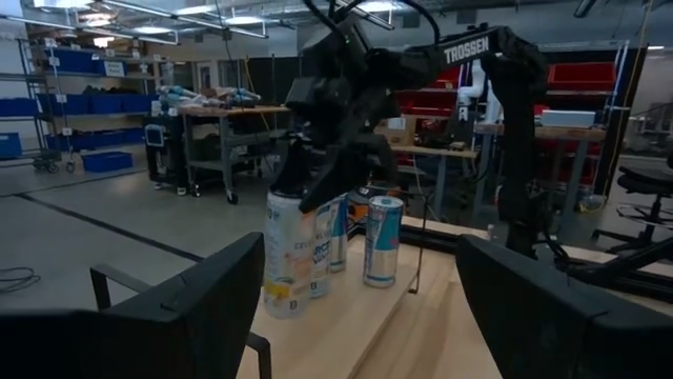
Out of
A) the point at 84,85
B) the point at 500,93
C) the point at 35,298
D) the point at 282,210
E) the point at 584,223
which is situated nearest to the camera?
the point at 282,210

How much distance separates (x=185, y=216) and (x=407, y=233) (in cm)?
294.2

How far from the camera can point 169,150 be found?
3747 mm

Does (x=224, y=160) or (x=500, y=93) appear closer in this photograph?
(x=500, y=93)

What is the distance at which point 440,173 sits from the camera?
10.124 feet

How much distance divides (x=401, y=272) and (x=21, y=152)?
5750 mm

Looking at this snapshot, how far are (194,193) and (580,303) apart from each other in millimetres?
4202

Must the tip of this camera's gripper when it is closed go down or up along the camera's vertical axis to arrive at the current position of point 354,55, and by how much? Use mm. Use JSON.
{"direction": "up", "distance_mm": 178}

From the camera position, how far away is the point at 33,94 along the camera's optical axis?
4443mm

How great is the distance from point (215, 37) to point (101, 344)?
592.4cm

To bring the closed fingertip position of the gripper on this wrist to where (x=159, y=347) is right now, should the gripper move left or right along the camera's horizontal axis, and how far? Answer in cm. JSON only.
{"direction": "left", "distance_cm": 3.5}

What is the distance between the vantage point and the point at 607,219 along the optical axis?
10.477ft

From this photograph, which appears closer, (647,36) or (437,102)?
(437,102)

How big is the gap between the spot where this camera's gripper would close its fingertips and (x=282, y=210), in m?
0.276

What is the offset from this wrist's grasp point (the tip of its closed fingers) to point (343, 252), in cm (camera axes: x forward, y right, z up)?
(47.5, -0.2, -8.2)

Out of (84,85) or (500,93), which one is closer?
(500,93)

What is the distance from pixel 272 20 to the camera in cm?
501.4

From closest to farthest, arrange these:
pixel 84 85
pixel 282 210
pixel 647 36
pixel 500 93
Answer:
pixel 282 210 < pixel 500 93 < pixel 647 36 < pixel 84 85

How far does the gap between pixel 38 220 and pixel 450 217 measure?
3809 mm

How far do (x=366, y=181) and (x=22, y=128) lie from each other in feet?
19.629

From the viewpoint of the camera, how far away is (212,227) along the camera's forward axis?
3.034 metres

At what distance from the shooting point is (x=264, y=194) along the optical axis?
4002 mm

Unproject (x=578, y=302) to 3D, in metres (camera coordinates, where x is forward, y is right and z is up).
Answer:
(0.066, 0.047, -0.022)

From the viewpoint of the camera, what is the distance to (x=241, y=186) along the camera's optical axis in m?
4.221

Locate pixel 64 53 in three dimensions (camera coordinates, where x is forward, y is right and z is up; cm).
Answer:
(439.4, -357.6, 182.1)

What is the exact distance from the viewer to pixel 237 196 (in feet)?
12.426

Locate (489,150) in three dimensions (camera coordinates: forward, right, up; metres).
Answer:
(2.727, 1.212, 0.344)
